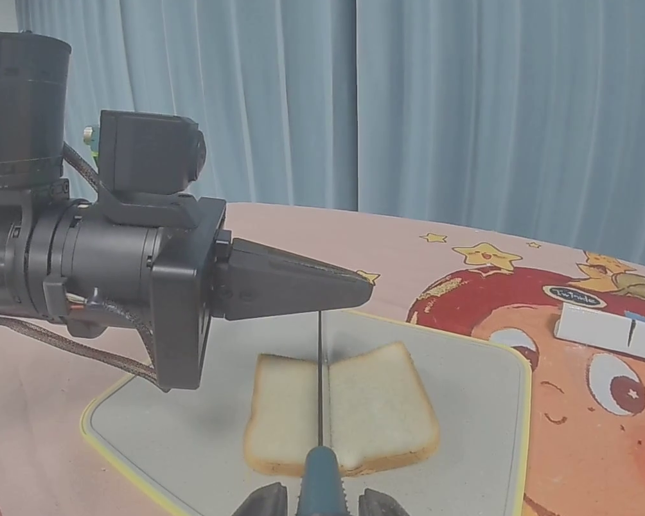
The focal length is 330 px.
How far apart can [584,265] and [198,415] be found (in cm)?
44.8

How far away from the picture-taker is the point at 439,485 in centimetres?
12.8

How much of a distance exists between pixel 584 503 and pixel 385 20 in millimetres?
1071

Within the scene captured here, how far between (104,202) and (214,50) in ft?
4.489

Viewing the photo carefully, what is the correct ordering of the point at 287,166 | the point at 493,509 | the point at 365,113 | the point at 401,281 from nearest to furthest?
the point at 493,509 → the point at 401,281 → the point at 365,113 → the point at 287,166

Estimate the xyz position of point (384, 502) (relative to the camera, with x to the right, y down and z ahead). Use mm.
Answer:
(16, 63, 72)

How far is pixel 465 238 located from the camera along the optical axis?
439 millimetres

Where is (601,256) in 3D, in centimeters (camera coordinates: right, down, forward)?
(38.2, -1.8, 38.1)

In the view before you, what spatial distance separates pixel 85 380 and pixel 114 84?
187.9 cm

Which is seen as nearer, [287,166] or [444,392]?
[444,392]

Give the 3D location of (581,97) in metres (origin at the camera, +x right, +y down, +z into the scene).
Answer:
(0.621, -0.421, 0.672)

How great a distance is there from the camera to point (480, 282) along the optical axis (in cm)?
32.1

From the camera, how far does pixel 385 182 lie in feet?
3.316

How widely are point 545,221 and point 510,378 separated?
2.675ft

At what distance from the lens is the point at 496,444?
146mm

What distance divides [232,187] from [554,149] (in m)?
1.149

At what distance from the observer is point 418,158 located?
0.943 metres

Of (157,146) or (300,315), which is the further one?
(300,315)

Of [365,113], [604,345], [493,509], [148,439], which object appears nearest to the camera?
[493,509]

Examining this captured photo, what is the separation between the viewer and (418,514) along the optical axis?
0.381 feet

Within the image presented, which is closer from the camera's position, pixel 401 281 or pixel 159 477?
pixel 159 477

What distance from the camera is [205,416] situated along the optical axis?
178 millimetres

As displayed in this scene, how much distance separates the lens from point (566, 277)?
1.071 feet
